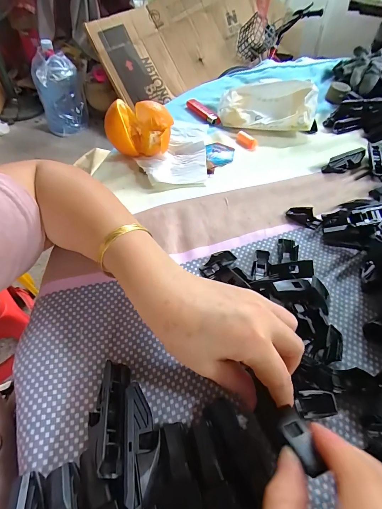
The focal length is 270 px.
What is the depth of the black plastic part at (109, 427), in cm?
19.0
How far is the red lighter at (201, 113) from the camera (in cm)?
47.9
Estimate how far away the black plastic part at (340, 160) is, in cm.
38.8
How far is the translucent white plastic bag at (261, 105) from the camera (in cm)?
44.3
